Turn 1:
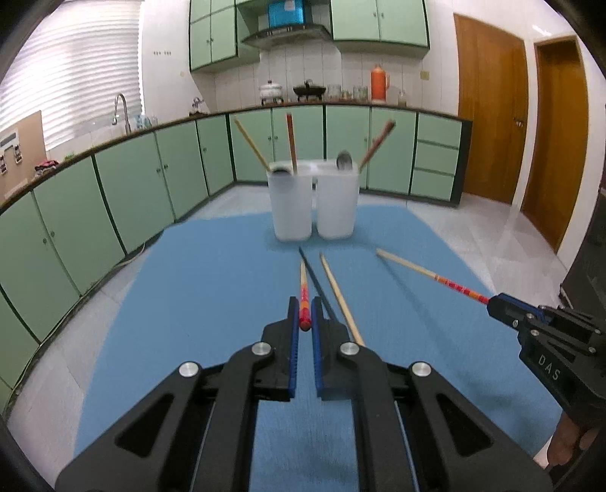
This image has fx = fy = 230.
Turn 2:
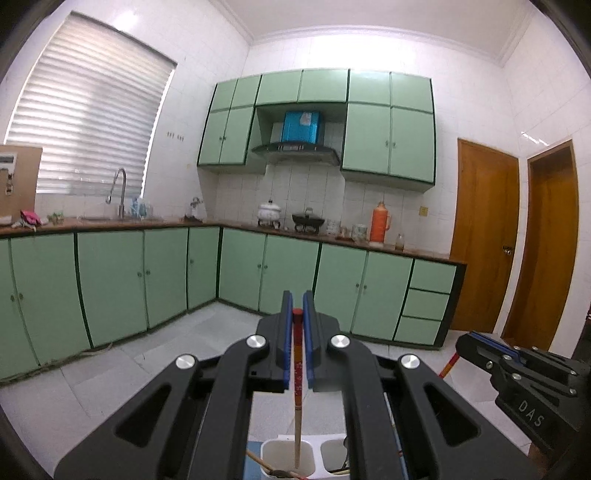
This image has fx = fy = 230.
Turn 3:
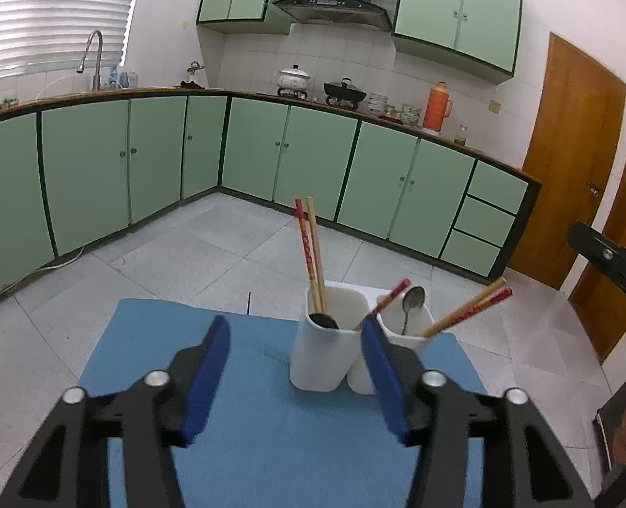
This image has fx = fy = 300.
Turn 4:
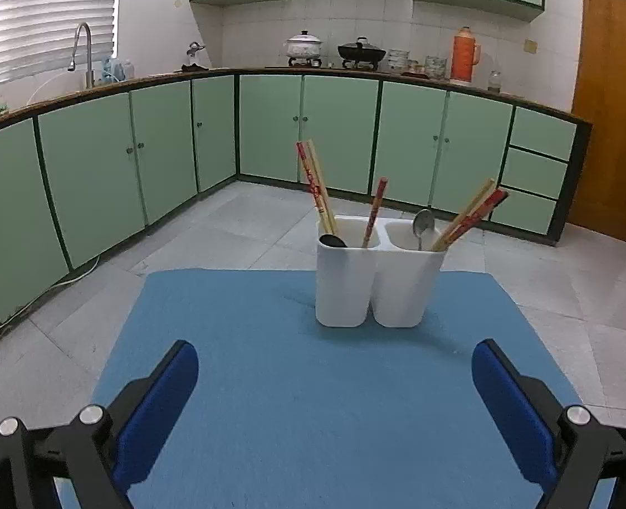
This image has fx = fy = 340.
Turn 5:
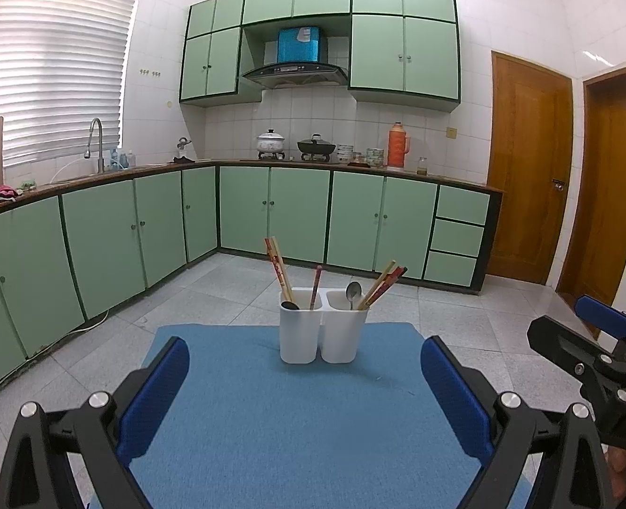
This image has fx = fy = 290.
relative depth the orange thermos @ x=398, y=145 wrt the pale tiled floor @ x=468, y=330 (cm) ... 32
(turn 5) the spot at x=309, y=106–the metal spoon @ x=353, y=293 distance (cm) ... 229
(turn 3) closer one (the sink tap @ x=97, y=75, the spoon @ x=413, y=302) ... spoon
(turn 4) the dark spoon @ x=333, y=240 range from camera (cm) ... 37
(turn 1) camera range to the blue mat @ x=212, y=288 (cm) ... 31
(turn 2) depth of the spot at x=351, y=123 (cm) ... 169
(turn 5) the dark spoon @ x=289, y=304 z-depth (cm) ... 46
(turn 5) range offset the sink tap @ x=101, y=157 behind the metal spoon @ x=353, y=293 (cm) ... 92
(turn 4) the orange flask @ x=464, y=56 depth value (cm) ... 147
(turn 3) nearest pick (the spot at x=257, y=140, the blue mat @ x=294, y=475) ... blue mat @ x=294, y=475
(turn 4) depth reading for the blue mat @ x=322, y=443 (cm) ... 29
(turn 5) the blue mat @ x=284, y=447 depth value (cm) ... 33
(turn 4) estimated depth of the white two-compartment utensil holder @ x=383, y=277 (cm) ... 39
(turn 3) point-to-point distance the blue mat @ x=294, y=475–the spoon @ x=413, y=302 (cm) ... 24
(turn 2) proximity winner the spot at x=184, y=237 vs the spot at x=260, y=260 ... spot at x=184, y=237
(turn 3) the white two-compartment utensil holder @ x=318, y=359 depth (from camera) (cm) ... 30
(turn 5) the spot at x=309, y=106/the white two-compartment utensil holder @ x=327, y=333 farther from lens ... spot at x=309, y=106
